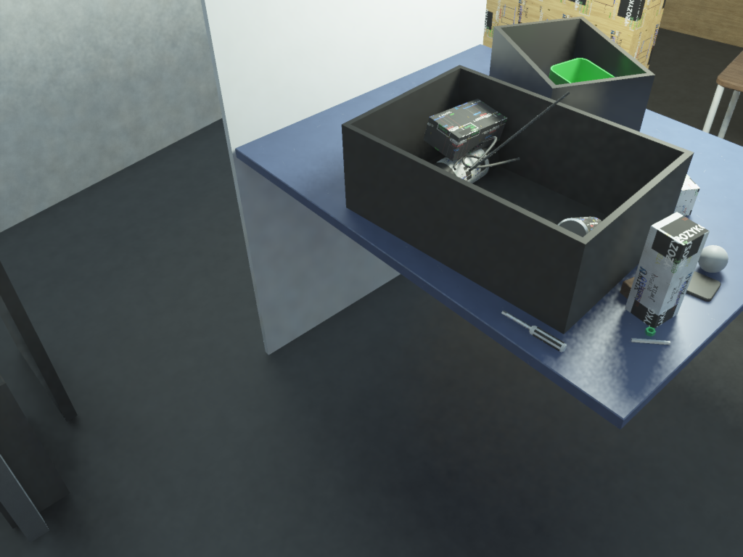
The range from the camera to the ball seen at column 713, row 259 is 1.39 metres.
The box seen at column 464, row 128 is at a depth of 1.56 metres.
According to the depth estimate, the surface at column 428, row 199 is 1.39 metres from the camera.
